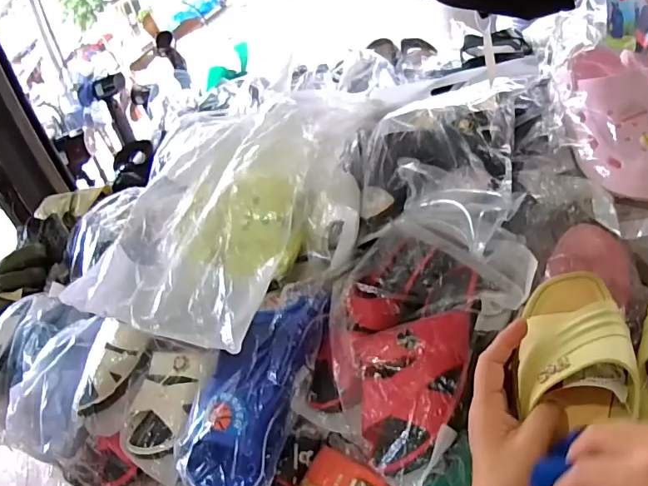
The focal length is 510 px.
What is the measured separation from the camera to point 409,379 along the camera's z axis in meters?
0.417

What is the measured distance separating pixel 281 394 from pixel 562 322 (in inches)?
10.52

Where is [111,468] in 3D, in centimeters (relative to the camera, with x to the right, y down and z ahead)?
(-29.8, 26.7, 58.5)

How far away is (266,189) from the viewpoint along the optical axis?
2.107 feet

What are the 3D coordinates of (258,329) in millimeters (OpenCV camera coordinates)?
(-68, 84, 515)

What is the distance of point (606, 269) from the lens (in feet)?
1.441

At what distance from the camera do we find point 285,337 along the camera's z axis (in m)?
0.493

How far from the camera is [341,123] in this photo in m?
0.604

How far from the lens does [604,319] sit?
0.337 m

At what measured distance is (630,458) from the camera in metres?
0.210

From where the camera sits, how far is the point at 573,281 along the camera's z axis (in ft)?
1.285

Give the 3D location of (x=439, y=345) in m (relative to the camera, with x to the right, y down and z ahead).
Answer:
(0.100, 0.089, 0.432)

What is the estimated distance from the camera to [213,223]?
0.633 m

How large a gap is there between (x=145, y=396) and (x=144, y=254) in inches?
7.75
